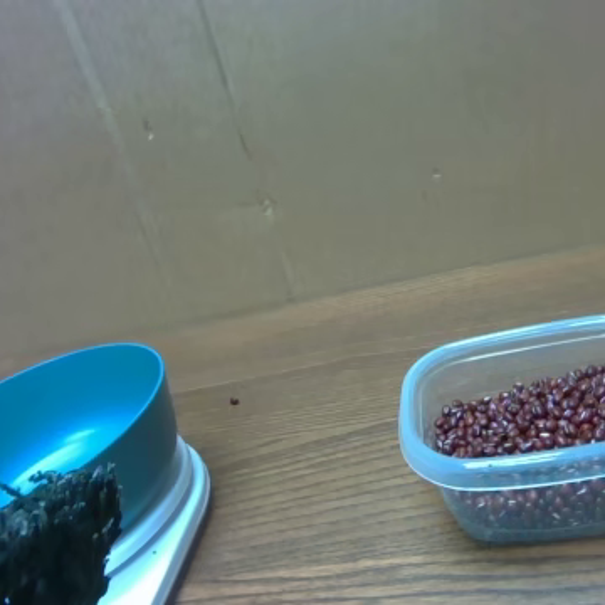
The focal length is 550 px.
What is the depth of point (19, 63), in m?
0.55
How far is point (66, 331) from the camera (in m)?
0.68
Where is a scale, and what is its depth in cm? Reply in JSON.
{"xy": [152, 547], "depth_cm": 31.4}
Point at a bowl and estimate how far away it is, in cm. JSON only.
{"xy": [552, 494], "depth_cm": 25.4}
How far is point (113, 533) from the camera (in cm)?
9.4
